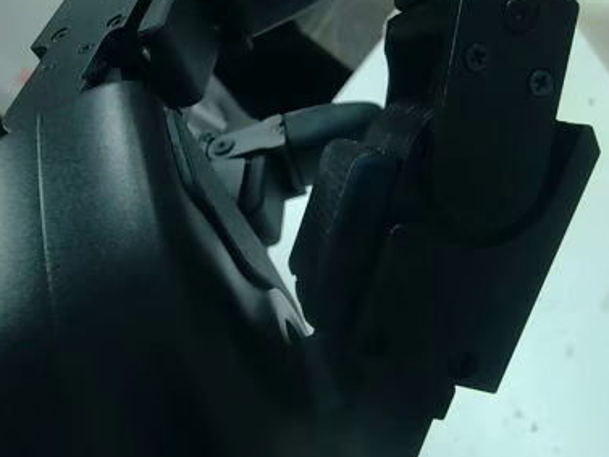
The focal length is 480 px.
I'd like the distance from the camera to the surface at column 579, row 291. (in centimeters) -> 22 cm
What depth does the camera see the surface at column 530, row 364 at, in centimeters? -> 22 cm
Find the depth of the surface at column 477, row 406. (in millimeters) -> 235 mm
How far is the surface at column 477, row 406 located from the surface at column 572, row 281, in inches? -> 3 in
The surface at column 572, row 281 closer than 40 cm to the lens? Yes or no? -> yes
